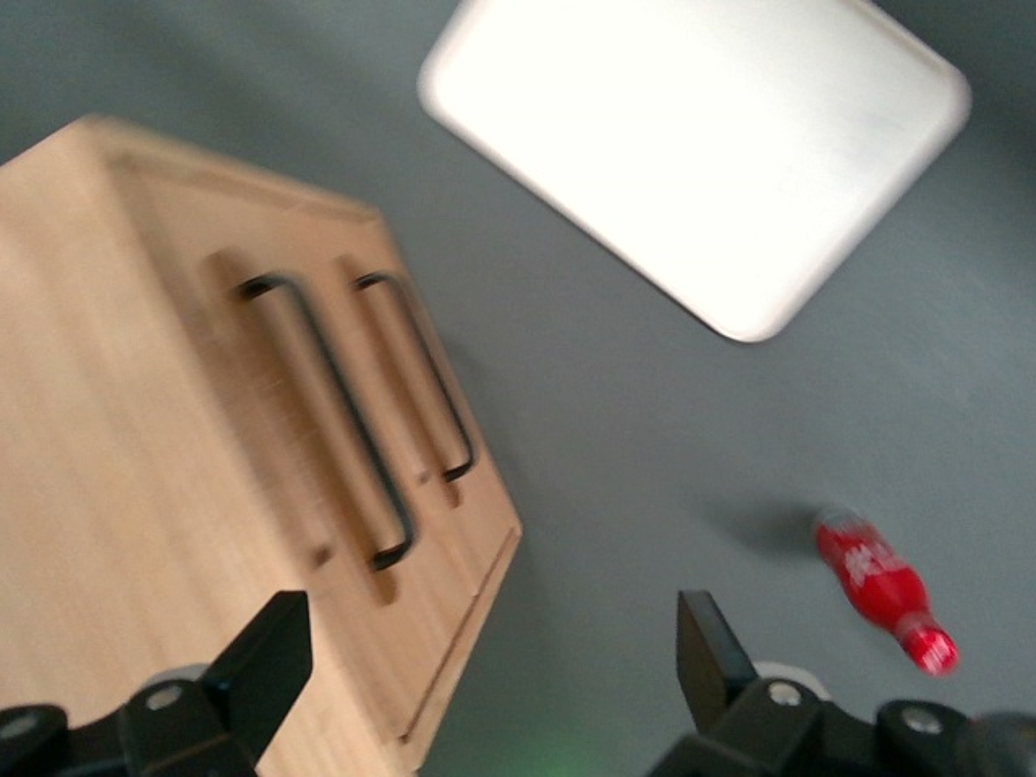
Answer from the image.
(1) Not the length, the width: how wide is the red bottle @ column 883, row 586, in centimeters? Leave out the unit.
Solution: 5.0
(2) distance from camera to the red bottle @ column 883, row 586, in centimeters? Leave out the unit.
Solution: 45.5
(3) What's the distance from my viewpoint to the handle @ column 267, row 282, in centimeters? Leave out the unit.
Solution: 33.6
